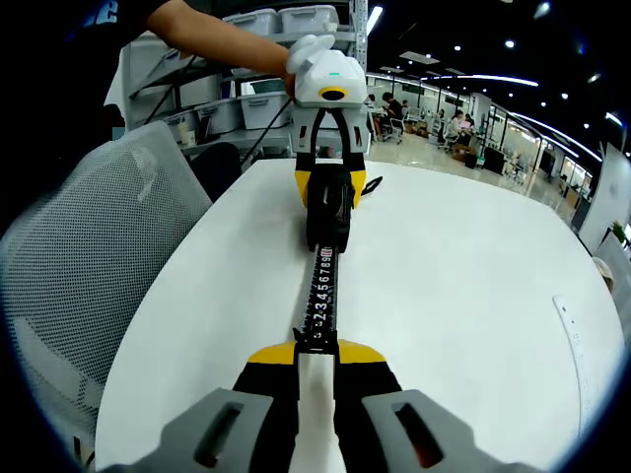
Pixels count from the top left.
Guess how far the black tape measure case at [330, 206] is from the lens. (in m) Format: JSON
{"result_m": 0.199}
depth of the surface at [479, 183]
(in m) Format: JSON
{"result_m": 0.469}
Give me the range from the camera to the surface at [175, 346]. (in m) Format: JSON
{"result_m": 0.139}
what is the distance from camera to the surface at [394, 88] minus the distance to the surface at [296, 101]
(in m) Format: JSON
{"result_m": 4.109}
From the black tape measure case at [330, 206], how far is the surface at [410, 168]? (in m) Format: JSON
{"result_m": 0.405}
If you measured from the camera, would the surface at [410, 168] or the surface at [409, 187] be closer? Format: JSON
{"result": "surface at [409, 187]"}
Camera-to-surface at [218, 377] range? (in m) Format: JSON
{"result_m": 0.125}
